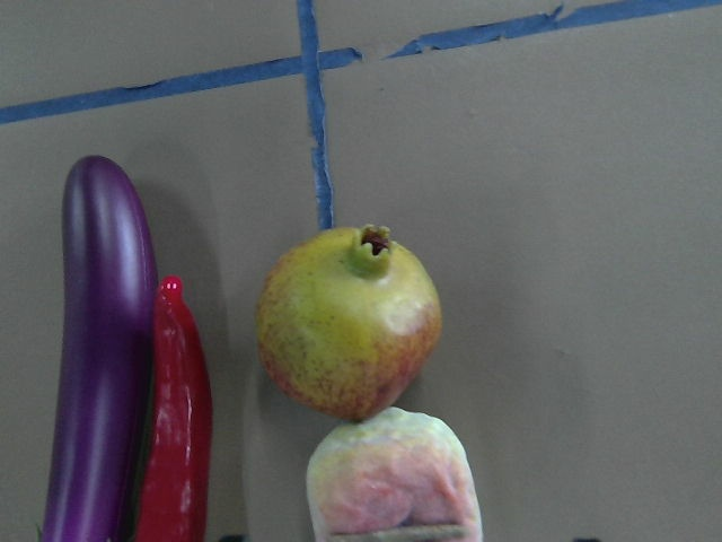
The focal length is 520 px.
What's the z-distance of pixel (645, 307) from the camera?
Depth: 249 millimetres.
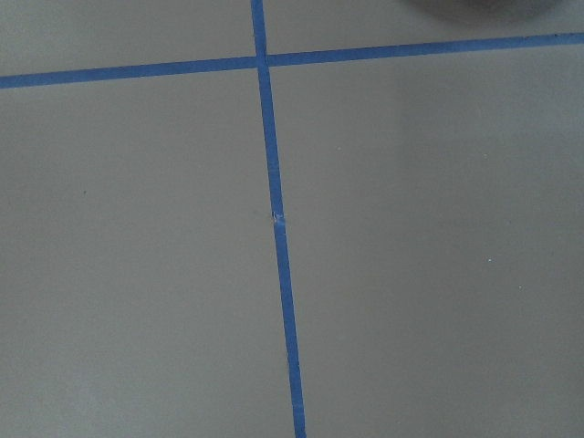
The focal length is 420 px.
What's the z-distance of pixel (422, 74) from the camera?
Depth: 372 millimetres.
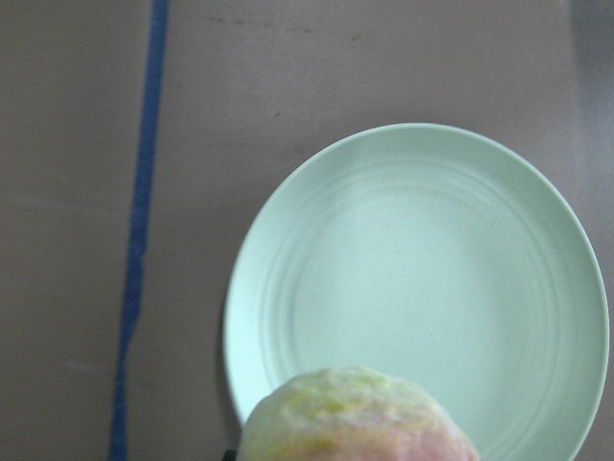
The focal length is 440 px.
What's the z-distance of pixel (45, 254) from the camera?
Depth: 238 millimetres.
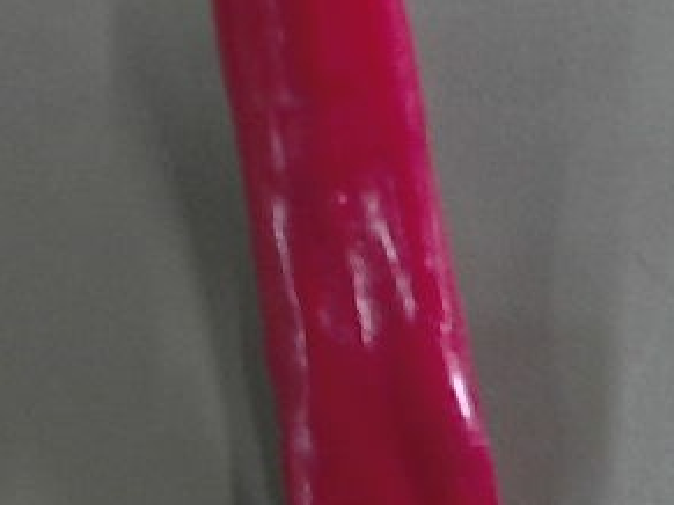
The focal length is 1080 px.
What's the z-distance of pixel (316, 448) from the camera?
Depth: 140 millimetres.
